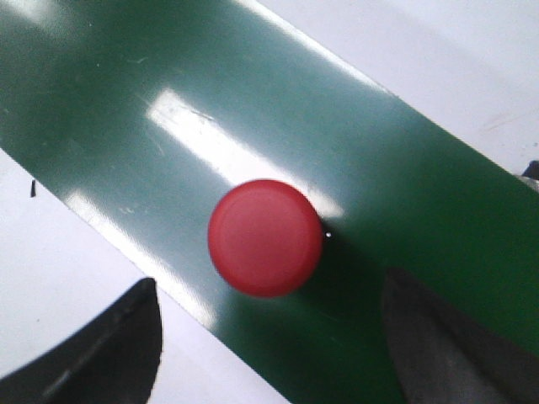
Query: Edge to edge, how wide is the red button?
a) 7 cm
b) 2 cm
c) 4 cm
Result: c
Query: What's the camera depth reading for the red button?
a) 9 cm
b) 6 cm
c) 13 cm
Result: c
